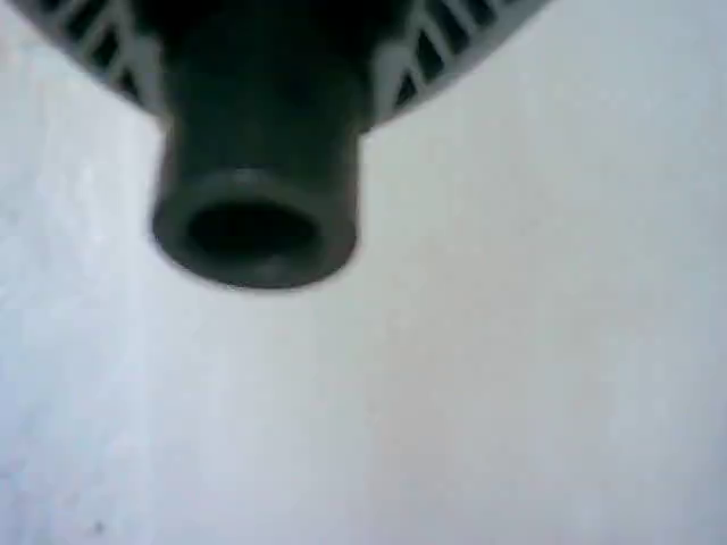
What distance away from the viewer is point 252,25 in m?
0.06

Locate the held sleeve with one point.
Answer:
(256, 216)

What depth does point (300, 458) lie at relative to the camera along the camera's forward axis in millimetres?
246

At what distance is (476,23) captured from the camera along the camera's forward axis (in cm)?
5.7

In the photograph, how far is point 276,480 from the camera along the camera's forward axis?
0.817ft

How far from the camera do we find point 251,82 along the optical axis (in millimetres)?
52

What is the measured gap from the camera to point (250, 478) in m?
0.25

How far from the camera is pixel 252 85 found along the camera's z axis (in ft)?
0.17
